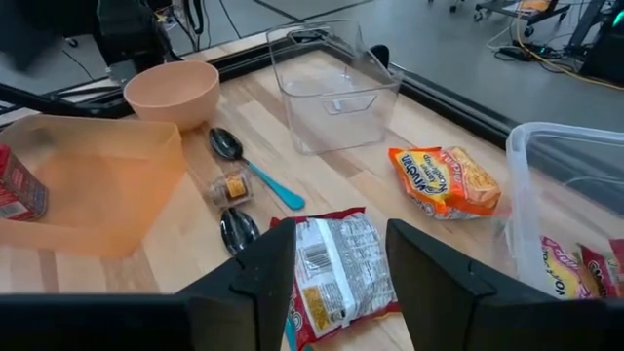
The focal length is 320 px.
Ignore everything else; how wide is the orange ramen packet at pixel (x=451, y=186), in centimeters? ~10.7 centimeters
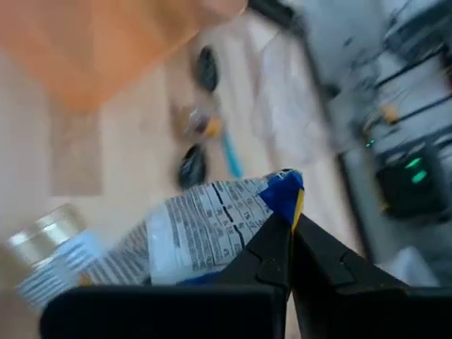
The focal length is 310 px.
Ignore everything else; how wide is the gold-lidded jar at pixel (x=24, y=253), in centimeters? ~2.6 centimeters
